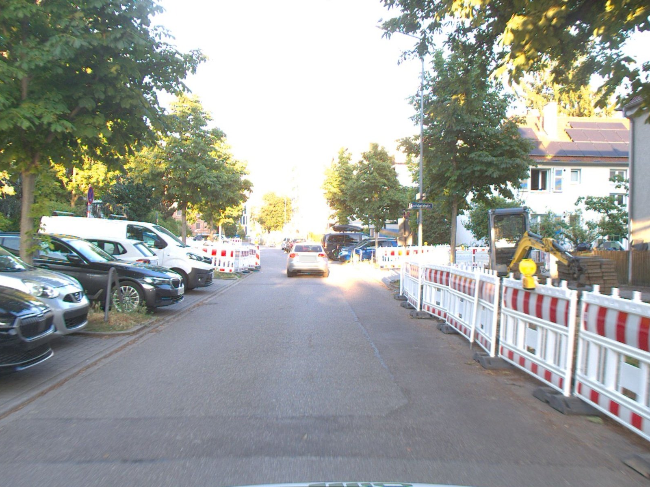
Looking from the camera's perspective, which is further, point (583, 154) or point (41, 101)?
point (583, 154)

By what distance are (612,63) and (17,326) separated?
798 centimetres

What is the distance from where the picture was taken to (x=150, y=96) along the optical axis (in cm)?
1331

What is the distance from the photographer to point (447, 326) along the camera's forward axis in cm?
1159

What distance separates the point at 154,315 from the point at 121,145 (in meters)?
3.49

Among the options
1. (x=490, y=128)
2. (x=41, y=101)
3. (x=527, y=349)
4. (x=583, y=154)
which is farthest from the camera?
(x=583, y=154)

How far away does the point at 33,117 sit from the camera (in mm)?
9636

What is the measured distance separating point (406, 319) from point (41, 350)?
757cm

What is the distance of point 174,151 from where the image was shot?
25016 mm

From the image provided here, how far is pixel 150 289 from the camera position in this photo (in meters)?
12.7

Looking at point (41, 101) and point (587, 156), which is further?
point (587, 156)

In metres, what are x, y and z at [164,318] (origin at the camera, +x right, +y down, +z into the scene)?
(-3.13, 1.39, 12.85)

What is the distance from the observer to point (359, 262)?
40.3m

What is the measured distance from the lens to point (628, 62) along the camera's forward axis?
884 cm

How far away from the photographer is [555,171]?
38.6 m

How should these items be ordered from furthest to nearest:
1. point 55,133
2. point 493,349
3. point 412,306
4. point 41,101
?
point 412,306
point 55,133
point 41,101
point 493,349

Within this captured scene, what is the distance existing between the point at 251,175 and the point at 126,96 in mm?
28165

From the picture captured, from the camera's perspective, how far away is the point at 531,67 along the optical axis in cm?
851

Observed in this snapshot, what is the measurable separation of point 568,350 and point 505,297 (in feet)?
5.61

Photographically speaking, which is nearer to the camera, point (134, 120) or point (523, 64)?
point (523, 64)

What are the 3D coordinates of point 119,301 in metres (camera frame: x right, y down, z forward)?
(-3.98, 1.08, 12.73)

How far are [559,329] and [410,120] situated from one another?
1780 cm

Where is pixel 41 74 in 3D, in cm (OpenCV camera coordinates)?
(-444, -252, 1026)
